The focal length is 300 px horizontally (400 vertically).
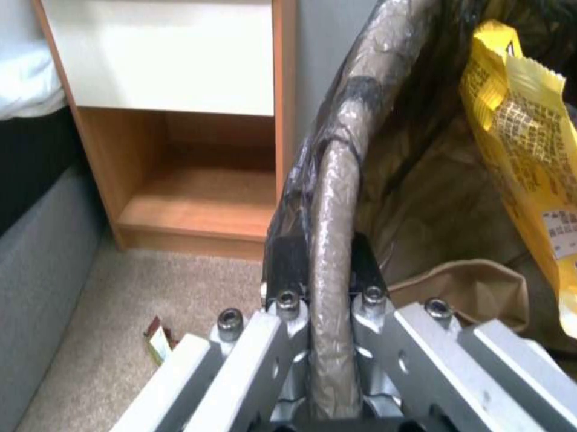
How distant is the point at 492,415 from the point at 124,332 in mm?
640

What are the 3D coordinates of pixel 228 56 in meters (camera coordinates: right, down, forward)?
(-0.090, -0.181, 0.445)

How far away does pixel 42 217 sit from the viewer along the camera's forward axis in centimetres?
50.8

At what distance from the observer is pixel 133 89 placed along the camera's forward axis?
0.486 meters

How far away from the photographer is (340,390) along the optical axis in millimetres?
92

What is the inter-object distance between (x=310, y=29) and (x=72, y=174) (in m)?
0.580

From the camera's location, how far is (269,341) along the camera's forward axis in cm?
8.6

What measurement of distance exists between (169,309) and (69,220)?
0.233m

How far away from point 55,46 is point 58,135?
120 mm

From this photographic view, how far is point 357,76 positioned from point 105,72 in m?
0.504

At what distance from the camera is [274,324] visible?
3.53 inches

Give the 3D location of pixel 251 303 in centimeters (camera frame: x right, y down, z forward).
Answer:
(-7.6, 13.6, 61.7)

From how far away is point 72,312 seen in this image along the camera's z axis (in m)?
0.582

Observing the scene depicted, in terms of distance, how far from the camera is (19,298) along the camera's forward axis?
461mm

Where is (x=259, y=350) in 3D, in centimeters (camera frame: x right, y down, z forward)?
(-0.8, 2.8, 8.2)

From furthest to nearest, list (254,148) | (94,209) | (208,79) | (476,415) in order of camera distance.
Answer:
(254,148) → (94,209) → (208,79) → (476,415)

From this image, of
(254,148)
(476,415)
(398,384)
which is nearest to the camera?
(476,415)

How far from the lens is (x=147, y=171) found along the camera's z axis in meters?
0.760

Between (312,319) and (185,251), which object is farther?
(185,251)

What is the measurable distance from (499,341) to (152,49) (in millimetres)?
507

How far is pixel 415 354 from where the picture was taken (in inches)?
3.17

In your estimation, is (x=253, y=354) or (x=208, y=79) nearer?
(x=253, y=354)

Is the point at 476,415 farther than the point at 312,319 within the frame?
No
